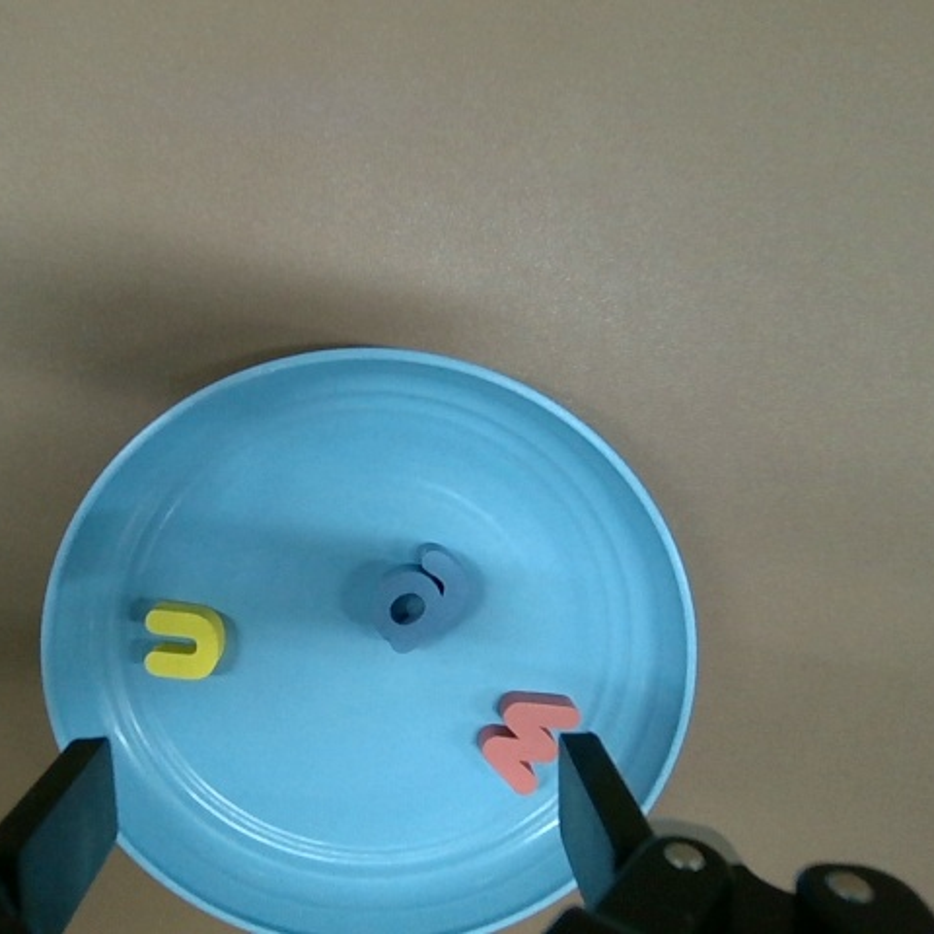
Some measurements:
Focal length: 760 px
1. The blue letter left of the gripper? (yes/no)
No.
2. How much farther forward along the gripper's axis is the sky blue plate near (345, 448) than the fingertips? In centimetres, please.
7.4
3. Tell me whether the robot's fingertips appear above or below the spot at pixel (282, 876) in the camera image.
Above.
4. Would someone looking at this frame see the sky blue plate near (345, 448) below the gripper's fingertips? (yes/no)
No.
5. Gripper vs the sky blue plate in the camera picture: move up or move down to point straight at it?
up
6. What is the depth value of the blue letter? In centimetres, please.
23.5
